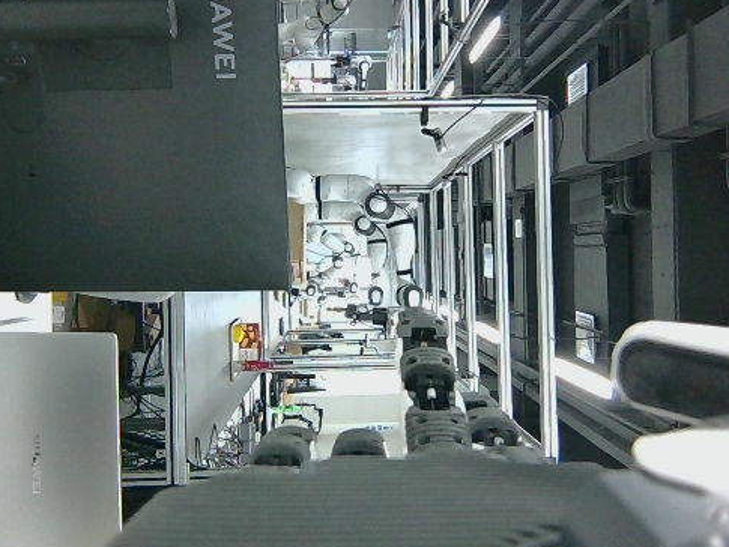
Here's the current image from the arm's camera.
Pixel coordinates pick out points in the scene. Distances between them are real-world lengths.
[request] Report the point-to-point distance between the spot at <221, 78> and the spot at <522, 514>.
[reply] Around 617 mm.
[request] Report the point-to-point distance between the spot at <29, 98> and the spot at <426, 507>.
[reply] Around 684 mm.
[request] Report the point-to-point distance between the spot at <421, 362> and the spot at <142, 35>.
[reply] Around 500 mm.
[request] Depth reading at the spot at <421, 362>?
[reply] Roughly 213 mm.
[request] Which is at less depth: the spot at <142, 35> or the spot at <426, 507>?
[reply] The spot at <426, 507>, it seems.
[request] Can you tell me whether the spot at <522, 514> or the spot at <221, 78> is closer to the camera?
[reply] It looks like the spot at <522, 514> is nearer.
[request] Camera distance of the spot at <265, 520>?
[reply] The depth is 93 mm.
